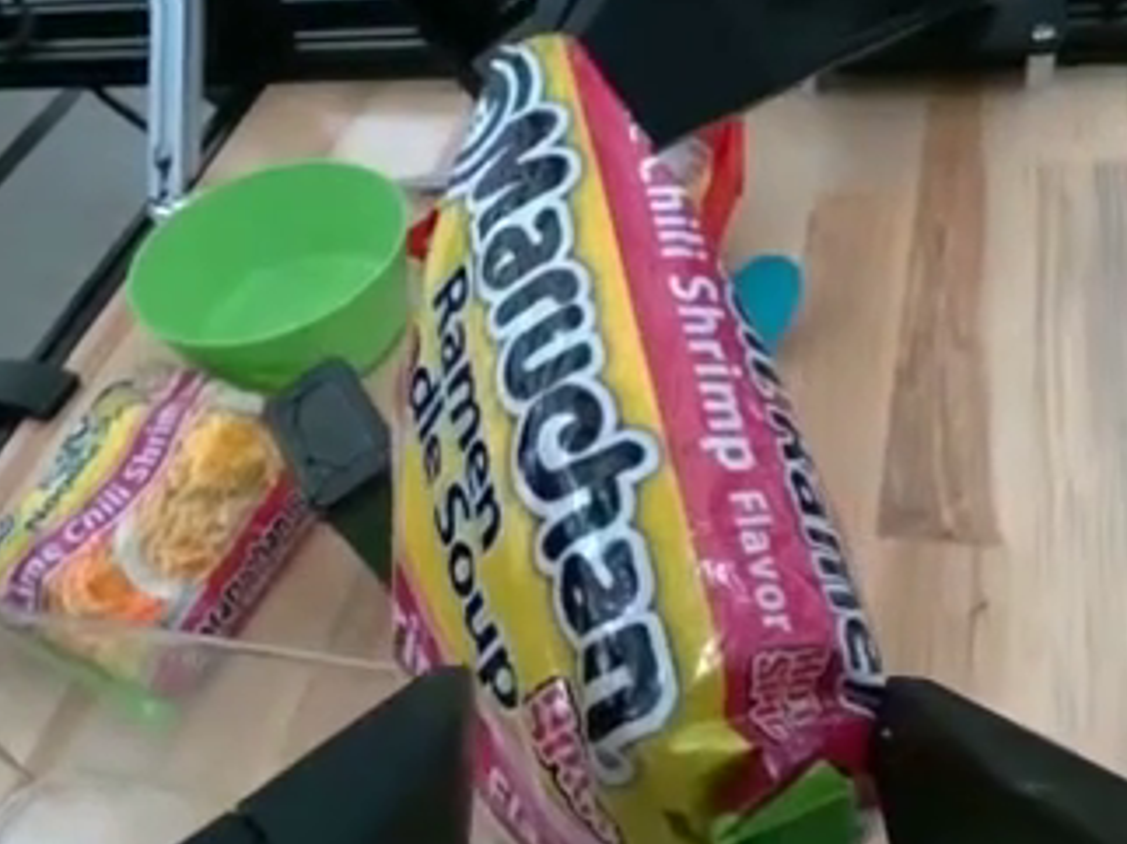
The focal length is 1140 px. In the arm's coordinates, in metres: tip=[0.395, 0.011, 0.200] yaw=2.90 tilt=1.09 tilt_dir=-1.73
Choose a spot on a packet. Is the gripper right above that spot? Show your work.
Packet: at (624, 576)
Spot straight below the gripper: (682, 720)
Gap right in the image ≈ -0.004 m
Gap up in the image ≈ 0.006 m
Image right, in the arm's axes = (cos(yaw), sin(yaw)) = (cos(2.90), sin(2.90)) = (-0.971, 0.239)
Image up, in the arm's axes = (-sin(yaw), cos(yaw)) = (-0.239, -0.971)
Move = gap right × image right + gap up × image up = -0.004 × (-0.971, 0.239) + 0.006 × (-0.239, -0.971) = (0.002, -0.007) m
New position = tip + move = (0.395, 0.011) + (0.002, -0.007) = (0.397, 0.004) m
Distance to move = √(0.002² + (-0.007)²) = 0.007 m
Lined up (within 0.02 m)? 0.007 < 0.02, so yes
